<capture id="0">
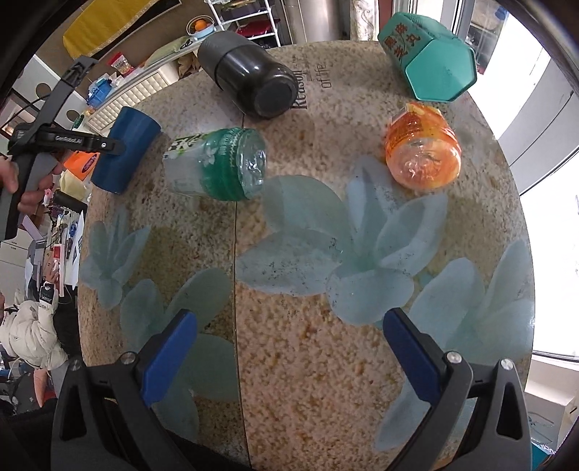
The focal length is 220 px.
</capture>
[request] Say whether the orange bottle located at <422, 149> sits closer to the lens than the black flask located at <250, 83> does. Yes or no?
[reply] yes
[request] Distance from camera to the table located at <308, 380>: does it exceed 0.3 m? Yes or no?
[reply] no
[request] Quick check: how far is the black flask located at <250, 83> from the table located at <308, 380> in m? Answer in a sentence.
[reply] Measured point to point, the black flask located at <250, 83> and the table located at <308, 380> are 0.274 m apart.
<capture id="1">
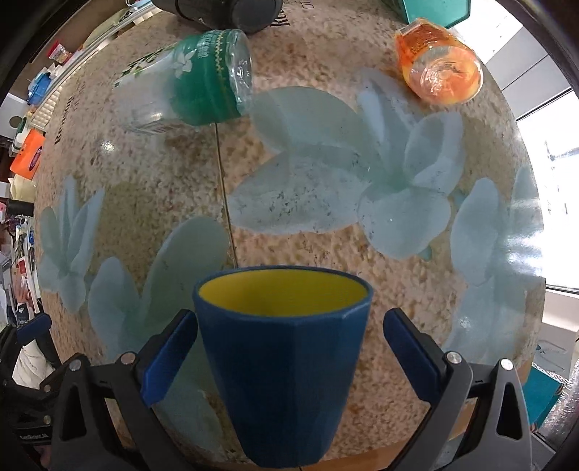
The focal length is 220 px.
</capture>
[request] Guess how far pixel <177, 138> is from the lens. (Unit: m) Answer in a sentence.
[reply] Along the camera's viewing axis, pixel <177, 138> is 0.135 m out.
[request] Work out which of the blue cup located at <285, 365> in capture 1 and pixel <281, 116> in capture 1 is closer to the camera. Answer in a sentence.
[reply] Out of the blue cup located at <285, 365> in capture 1 and pixel <281, 116> in capture 1, closest to the camera is the blue cup located at <285, 365> in capture 1.
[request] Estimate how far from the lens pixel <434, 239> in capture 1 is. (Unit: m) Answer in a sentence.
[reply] Seen from the camera, pixel <434, 239> in capture 1 lies at a depth of 0.131 m.
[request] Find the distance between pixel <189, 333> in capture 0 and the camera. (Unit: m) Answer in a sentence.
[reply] Relative to the camera, pixel <189, 333> in capture 0 sits at a depth of 0.098 m.
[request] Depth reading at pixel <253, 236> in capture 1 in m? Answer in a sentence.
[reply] Pixel <253, 236> in capture 1 appears at a camera distance of 0.134 m.
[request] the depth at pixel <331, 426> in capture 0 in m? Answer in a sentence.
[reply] Judging by eye, pixel <331, 426> in capture 0 is 0.147 m from the camera.
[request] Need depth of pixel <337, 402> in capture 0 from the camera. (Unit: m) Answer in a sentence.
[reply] The distance from the camera to pixel <337, 402> in capture 0 is 0.153 m.
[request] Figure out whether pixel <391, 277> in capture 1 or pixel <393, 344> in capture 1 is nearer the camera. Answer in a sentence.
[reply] Looking at pixel <393, 344> in capture 1 and pixel <391, 277> in capture 1, what sits nearer the lens is pixel <393, 344> in capture 1.
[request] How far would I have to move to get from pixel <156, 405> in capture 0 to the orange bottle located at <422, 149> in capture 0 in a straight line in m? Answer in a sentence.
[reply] In the real scene, pixel <156, 405> in capture 0 and the orange bottle located at <422, 149> in capture 0 are separated by 0.373 m, point to point.
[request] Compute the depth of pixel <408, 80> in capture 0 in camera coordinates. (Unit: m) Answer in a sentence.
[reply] From where the picture was taken, pixel <408, 80> in capture 0 is about 0.170 m away.
